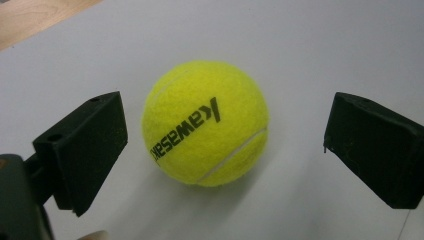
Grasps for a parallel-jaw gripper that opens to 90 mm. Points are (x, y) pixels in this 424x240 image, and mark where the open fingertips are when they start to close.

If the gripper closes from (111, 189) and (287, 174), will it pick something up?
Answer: No

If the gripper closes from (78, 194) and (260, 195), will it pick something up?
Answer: No

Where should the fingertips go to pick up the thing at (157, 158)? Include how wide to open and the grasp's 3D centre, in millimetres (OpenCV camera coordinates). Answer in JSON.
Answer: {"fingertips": [[124, 128], [284, 136]], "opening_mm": 83, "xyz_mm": [-3, 6, 112]}

